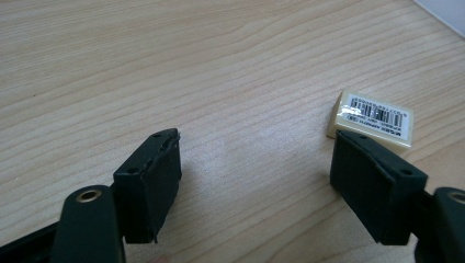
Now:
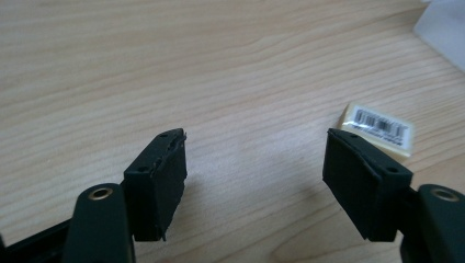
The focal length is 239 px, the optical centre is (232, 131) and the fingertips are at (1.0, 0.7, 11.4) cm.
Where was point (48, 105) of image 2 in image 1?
[14, 115]
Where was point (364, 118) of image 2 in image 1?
[359, 107]
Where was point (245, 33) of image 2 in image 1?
[227, 20]
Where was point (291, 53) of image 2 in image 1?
[277, 39]
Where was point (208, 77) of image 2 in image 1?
[189, 72]
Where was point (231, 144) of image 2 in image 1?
[218, 144]
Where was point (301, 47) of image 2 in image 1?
[288, 32]
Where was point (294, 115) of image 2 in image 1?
[284, 108]
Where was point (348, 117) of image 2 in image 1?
[342, 107]
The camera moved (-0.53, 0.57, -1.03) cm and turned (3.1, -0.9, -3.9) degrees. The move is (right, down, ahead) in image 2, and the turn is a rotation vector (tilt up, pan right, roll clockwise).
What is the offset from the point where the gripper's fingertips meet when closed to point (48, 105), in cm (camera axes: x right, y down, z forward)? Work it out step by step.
Same point in image 1: (14, 115)
Lens distortion: small
Corrected for the turn = (14, 115) rotated by (-3.1, 0.9, 3.9) degrees = (23, 114)
Parallax in x = 23 - 48 = -25 px
Pixels from centre = 23 - 232 = -209 px
Depth = (focal length · move right - pixels from centre · move ahead) / parallax = (239 · (-0.53) - (-209) · (-1.03)) / (-25) = (-126.67 - 215.27) / (-25) = -341.94 / (-25) = 13.7 cm
Right of the camera ≈ -10.7 cm
Down from the camera ≈ -1.5 cm
From the fingertips = (right, down, depth) - fingertips = (-10.7, -1.5, 13.7) - (1.0, 0.7, 11.4) = (-11.7, -2.2, 2.3) cm
Between the fingers? no
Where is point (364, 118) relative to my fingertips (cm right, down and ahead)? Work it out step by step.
Same point in image 1: (359, 107)
Lens distortion: small
Corrected for the turn = (359, 107) rotated by (-3.1, 0.9, 3.9) degrees = (364, 129)
Parallax in y = 129 - 118 = 11 px
Pixels from centre = 129 - 131 = -2 px
Depth = (focal length · move down - pixels from centre · move ahead) / parallax = (239 · 0.57 - (-2) · (-1.03)) / 11 = (136.23 - 2.06) / 11 = 134.17 / 11 = 12.2 cm
Right of the camera = (x - centre x) · depth / focal length = (364 - 232) · 12.2 / 239 = 6.7 cm
Down from the camera = (y - centre y) · depth / focal length = (118 - 131) · 12.2 / 239 = -0.7 cm
From the fingertips = (right, down, depth) - fingertips = (6.7, -0.7, 12.2) - (1.0, 0.7, 11.4) = (5.7, -1.4, 0.8) cm
Between the fingers? no
